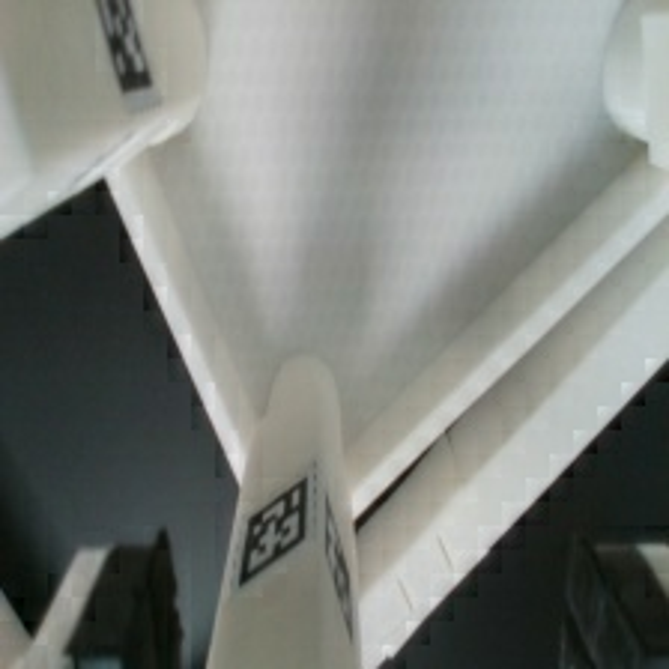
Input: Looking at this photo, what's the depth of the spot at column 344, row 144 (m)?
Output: 0.181
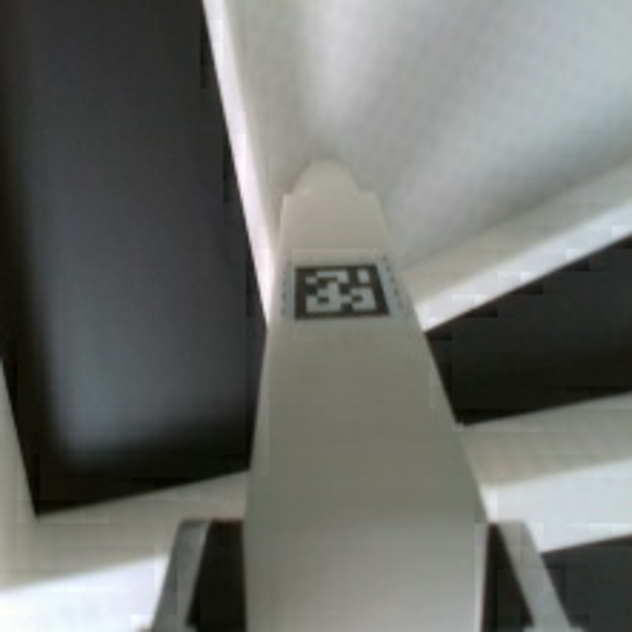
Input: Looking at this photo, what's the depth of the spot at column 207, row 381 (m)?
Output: 0.204
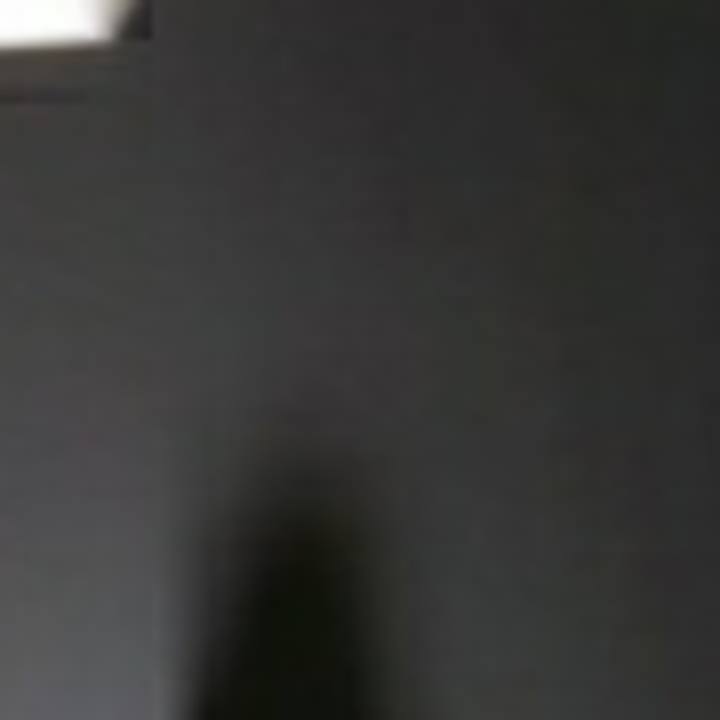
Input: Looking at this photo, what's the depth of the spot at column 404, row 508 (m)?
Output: 0.175
